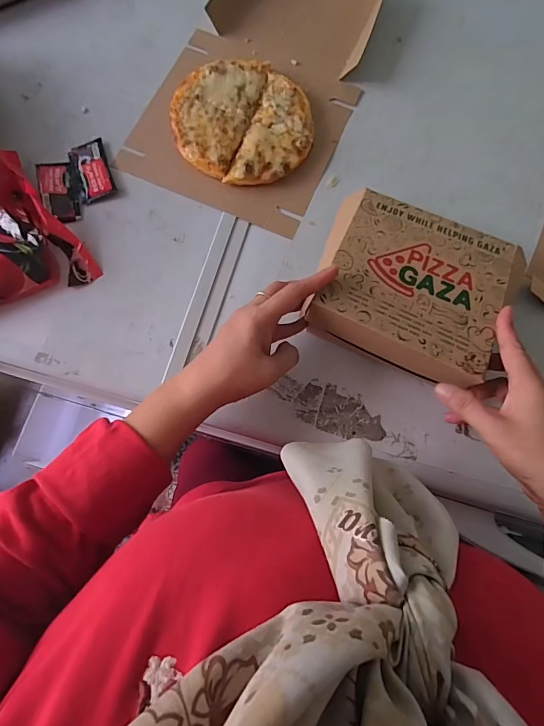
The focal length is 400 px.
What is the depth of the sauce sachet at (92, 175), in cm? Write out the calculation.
Endpoints: (83, 144), (101, 199)
Actual span ≈ 6.1 cm
Span in the image = √((101 - 83)² + (199 - 144)²) = 58 px
Depth = focal length × actual span / span in the image = 400 × 6.1 / 58 = 42.1 cm
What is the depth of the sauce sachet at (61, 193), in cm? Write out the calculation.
Endpoints: (55, 163), (64, 223)
Actual span ≈ 6.3 cm
Span in the image = √((64 - 55)² + (223 - 163)²) = 61 px
Depth = focal length × actual span / span in the image = 400 × 6.3 / 61 = 41.3 cm
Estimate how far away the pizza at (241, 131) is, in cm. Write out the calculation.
Endpoints: (170, 122), (314, 122)
Actual span ≈ 15.5 cm
Span in the image = 314 - 170 = 144 px
Depth = focal length × actual span / span in the image = 400 × 15.5 / 144 = 43.1 cm
